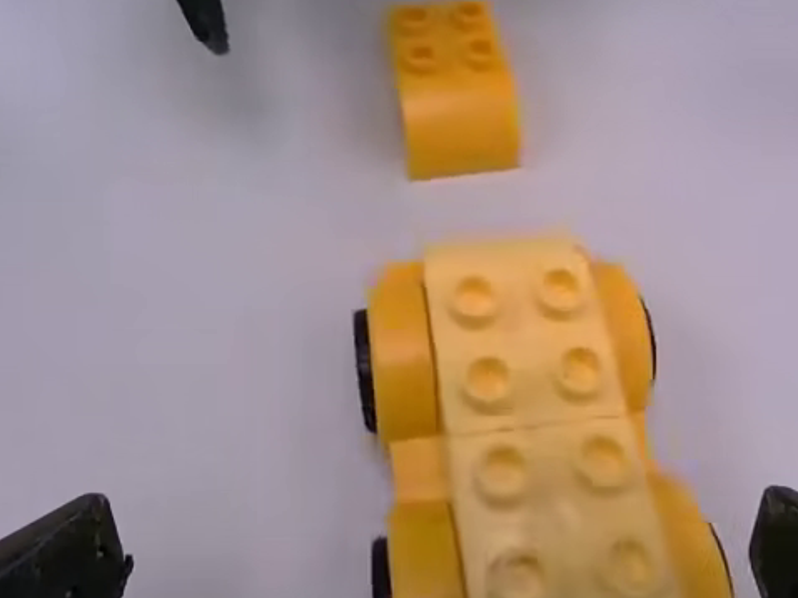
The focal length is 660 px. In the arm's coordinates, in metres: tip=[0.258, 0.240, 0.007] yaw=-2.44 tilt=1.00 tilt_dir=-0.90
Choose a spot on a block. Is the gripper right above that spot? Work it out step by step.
Block: at (456, 89)
Going straight down, the gripper lands at: (434, 548)
Offset right in the picture ≈ 0.007 m
Offset up in the picture ≈ 0.117 m
Picture right, in the arm's axes = (cos(yaw), sin(yaw)) = (cos(-2.44), sin(-2.44)) = (-0.764, -0.645)
Picture up, in the arm's axes = (-sin(yaw), cos(yaw)) = (0.645, -0.764)
Move = offset right · picture right + offset up · picture up = 0.007 · (-0.764, -0.645) + 0.117 · (0.645, -0.764) = (0.070, -0.094) m
Goal = tip + move = (0.258, 0.240) + (0.070, -0.094) = (0.328, 0.146) m
Length of the move = √(0.070² + (-0.094)²) = 0.117 m
Lined up (within 0.02 m)? 0.117 ≥ 0.02, so no
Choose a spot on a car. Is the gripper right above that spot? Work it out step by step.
Car: at (540, 451)
Going straight down, the gripper lands at: (434, 548)
Offset right in the picture ≈ 0.017 m
Offset up in the picture ≈ 0.013 m
Picture right, in the arm's axes = (cos(yaw), sin(yaw)) = (cos(-2.44), sin(-2.44)) = (-0.764, -0.645)
Picture up, in the arm's axes = (-sin(yaw), cos(yaw)) = (0.645, -0.764)
Move = offset right · picture right + offset up · picture up = 0.017 · (-0.764, -0.645) + 0.013 · (0.645, -0.764) = (-0.005, -0.021) m
Goal = tip + move = (0.258, 0.240) + (-0.005, -0.021) = (0.253, 0.219) m
Length of the move = √((-0.005)² + (-0.021)²) = 0.022 m
Lined up (within 0.02 m)? 0.022 ≥ 0.02, so no
